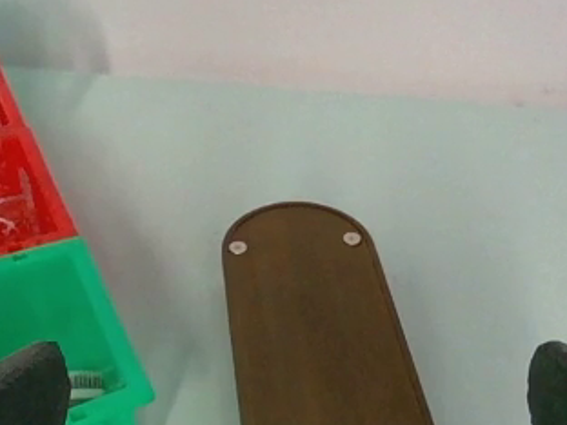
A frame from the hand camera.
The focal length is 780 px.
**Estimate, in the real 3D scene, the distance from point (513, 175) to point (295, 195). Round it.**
18 centimeters

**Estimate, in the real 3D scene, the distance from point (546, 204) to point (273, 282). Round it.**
24 centimeters

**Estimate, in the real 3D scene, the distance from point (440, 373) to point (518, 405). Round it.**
5 centimeters

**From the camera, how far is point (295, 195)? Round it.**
60 centimeters

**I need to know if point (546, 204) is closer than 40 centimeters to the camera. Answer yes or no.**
no

